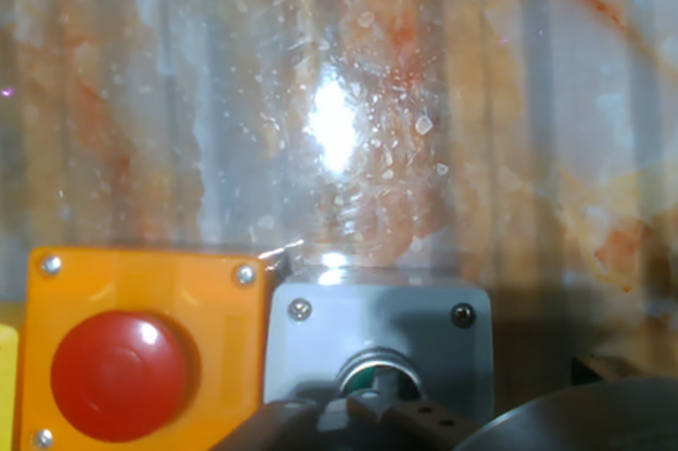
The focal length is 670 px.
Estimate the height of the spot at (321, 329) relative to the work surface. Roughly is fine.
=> roughly 3 inches
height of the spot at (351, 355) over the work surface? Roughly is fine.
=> roughly 3 inches
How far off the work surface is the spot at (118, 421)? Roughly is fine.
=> roughly 3 inches
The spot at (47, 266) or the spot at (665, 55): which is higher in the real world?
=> the spot at (47, 266)
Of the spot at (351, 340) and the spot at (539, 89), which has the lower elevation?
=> the spot at (539, 89)
